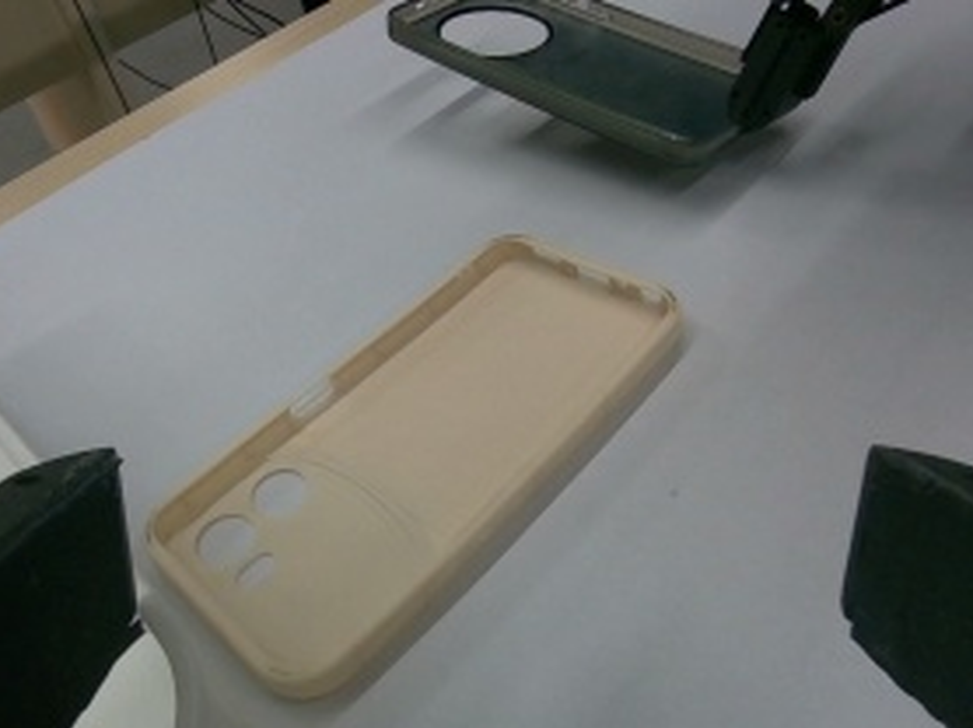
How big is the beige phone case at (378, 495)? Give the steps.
Physical size ≈ 17.2 cm
Endpoints: (214, 629), (641, 283)
Size in the image = sqrt((641 - 214)^2 + (629 - 283)^2) = 550 px
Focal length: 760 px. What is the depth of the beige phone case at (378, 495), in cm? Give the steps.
Distance = focal length * physical size / size in the image = 760 * 17.2 / 550 = 23.8 cm
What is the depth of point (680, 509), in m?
0.20
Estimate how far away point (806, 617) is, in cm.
17.7
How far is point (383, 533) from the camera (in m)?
0.21
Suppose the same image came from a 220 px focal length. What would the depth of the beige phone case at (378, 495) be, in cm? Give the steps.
Distance = focal length * physical size / size in the image = 220 * 17.2 / 550 = 6.9 cm
